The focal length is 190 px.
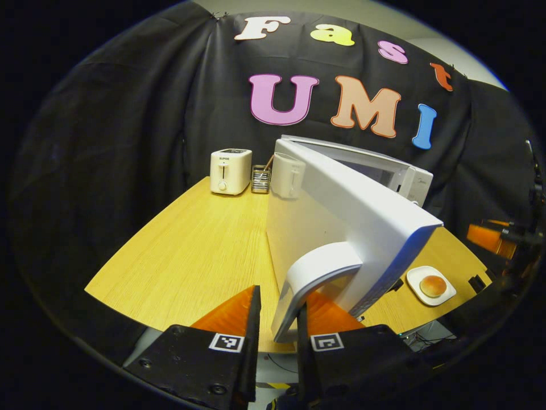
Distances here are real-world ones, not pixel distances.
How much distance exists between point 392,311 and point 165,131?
965mm

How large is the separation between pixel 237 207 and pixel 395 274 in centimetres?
51.4

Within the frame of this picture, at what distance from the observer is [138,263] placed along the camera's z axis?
0.878ft

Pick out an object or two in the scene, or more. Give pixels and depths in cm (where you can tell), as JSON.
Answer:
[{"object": "small utensil holder", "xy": [260, 177], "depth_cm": 70.9}, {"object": "white toaster", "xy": [230, 171], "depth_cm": 58.6}, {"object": "plate", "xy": [449, 293]}, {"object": "white jug", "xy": [288, 175]}]

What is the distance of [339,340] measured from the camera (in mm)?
62

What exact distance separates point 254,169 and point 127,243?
548 millimetres

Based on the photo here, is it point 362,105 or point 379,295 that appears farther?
point 362,105

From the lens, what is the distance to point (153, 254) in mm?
302

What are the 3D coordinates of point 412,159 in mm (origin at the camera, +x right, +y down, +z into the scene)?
(725, -273, 716)

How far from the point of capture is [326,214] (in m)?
0.149

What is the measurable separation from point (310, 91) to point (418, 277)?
2.772 feet

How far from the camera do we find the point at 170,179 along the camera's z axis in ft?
2.449

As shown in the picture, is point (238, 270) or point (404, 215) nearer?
point (404, 215)

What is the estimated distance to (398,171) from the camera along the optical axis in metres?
0.358

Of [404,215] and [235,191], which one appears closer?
[404,215]

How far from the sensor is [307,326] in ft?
0.276

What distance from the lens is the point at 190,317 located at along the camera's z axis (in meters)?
0.197

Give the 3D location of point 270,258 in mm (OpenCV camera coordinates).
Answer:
(-6, 123, 352)
